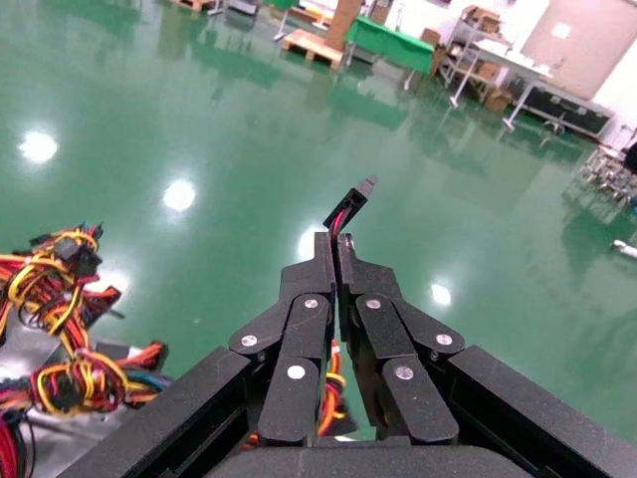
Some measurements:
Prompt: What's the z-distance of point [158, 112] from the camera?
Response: 248.7 cm.

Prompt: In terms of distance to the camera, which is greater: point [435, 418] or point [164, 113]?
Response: Point [164, 113].

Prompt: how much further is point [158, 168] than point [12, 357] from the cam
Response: 173.7 cm.

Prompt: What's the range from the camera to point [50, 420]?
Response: 29.2 cm.

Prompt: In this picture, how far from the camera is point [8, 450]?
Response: 25.2 cm.

